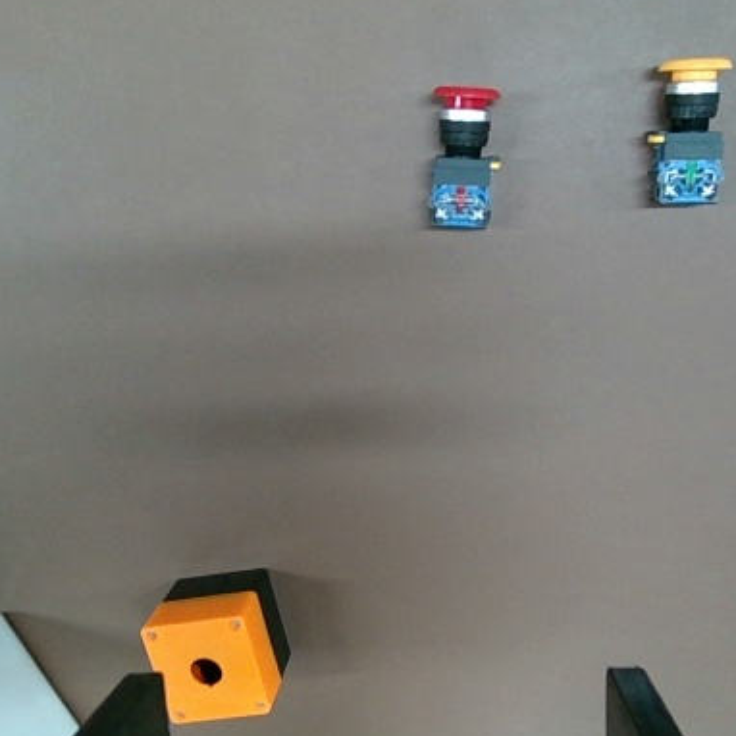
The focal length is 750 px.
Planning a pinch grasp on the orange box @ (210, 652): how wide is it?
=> Around 91 millimeters, I'd say.
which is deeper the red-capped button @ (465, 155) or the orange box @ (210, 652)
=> The orange box, it's more distant.
